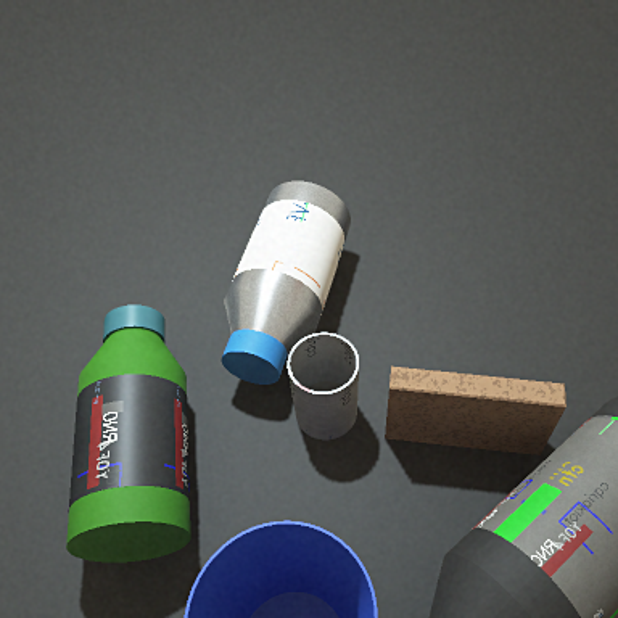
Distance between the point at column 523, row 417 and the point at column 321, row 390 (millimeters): 104
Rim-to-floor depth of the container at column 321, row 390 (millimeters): 44
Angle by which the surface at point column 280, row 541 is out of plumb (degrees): 9
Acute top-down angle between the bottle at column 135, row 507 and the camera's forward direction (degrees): 3
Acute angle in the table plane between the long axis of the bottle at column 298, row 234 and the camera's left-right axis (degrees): 74
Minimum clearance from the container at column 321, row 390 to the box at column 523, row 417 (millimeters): 15
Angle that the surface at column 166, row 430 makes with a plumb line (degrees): 40
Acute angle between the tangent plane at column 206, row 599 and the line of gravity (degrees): 9
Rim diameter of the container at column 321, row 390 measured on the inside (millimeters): 30
